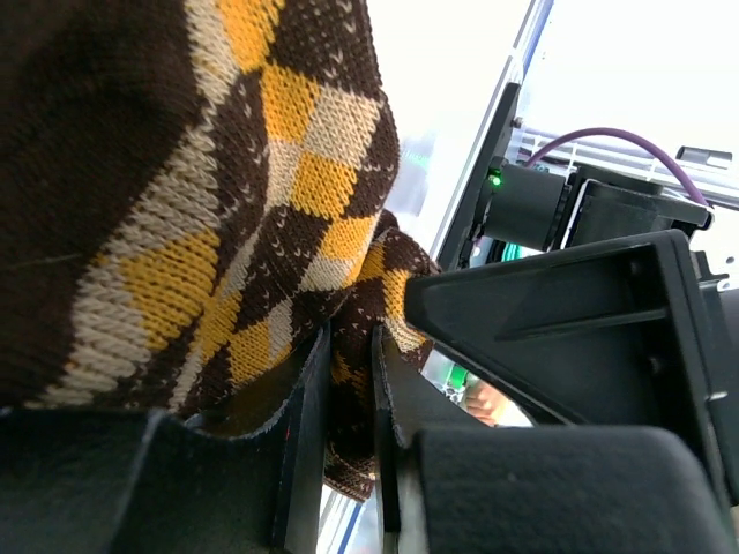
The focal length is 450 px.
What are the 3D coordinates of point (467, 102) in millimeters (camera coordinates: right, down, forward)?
(58, -104, 263)

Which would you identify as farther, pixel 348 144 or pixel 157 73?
pixel 348 144

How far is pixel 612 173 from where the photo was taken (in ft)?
1.048

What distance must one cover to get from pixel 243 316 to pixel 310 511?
0.140 ft

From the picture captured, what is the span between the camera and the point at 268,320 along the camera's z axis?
0.352ft

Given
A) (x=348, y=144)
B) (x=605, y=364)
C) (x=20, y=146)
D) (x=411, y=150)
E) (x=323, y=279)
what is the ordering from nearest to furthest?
(x=20, y=146), (x=348, y=144), (x=323, y=279), (x=605, y=364), (x=411, y=150)

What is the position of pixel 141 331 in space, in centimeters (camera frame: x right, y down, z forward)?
(-3.4, 0.8, 6.7)

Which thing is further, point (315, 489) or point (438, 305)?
point (438, 305)

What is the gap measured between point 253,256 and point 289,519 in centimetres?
5.1

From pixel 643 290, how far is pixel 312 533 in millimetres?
118

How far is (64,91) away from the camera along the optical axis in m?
0.054

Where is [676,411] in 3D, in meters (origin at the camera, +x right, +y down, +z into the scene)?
(0.092, 0.039, 0.133)

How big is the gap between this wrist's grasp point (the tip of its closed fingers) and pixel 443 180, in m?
0.154

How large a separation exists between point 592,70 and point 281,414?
0.660 metres

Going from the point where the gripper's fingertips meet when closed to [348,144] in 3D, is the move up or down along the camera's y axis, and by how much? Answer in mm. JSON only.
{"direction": "up", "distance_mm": 46}

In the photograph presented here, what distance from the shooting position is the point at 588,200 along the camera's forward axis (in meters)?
0.317

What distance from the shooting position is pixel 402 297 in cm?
14.8

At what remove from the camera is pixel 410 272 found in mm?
151

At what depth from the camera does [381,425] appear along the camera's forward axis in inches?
2.88

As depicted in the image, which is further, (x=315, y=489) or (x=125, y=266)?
(x=315, y=489)

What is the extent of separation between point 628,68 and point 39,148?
0.678 m

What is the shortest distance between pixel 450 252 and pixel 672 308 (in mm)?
212

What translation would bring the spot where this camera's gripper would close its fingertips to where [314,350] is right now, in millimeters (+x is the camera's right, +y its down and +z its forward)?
(-8, 0, -34)

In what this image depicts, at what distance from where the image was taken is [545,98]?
63.8 cm

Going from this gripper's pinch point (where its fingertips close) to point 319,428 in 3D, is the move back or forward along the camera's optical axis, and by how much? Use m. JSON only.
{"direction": "back", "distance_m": 0.046}

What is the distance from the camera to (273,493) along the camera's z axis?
0.061 metres

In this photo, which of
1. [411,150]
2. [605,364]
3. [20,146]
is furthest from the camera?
[411,150]
